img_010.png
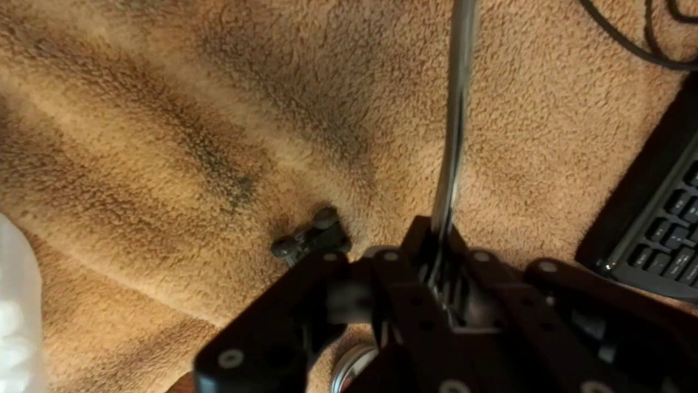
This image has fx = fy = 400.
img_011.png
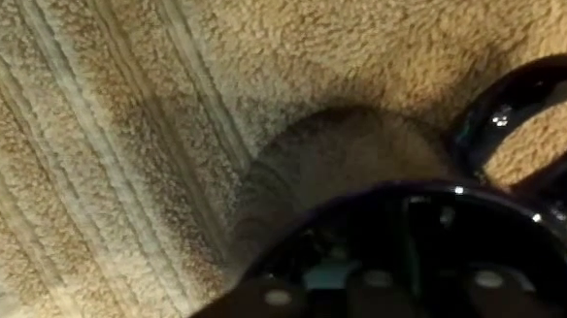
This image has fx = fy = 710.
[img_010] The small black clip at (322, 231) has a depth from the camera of 21 centimeters.
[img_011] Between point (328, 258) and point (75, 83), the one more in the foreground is point (328, 258).
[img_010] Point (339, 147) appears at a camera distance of 20 centimeters.
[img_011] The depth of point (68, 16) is 22 centimeters.
